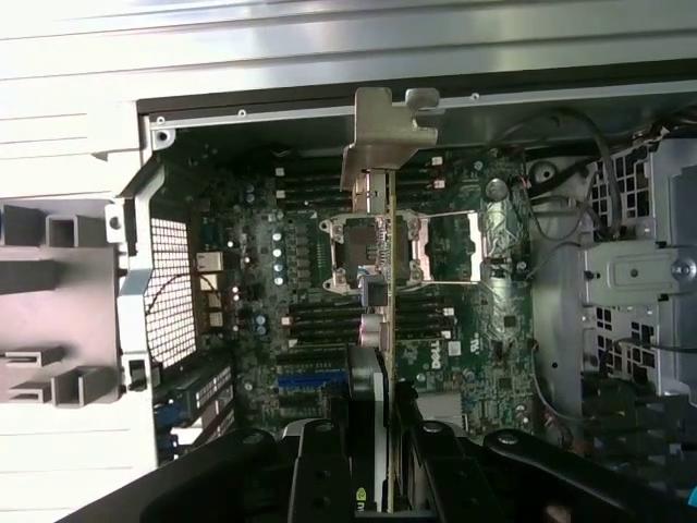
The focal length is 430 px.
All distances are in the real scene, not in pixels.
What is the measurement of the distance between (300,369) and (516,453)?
0.329 metres

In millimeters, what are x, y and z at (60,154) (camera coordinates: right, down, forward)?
(-292, -114, 431)

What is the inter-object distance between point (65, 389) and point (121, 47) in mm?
338

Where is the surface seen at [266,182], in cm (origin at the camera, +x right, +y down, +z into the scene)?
(-7.6, -7.9, 40.2)

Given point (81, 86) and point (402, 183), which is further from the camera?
point (81, 86)

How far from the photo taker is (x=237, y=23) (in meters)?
0.419

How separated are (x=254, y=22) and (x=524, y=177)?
0.299 m

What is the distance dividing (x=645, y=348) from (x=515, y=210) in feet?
0.504

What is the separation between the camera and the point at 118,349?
0.432 metres

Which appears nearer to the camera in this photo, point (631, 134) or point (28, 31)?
point (631, 134)

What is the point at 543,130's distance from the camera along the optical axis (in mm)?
330

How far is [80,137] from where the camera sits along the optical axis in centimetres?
43.0

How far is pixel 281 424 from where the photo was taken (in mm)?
412

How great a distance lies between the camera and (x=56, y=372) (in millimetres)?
430

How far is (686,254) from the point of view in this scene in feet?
1.032

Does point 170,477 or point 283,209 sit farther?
point 283,209

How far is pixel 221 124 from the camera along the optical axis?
256mm

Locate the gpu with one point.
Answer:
(391, 287)
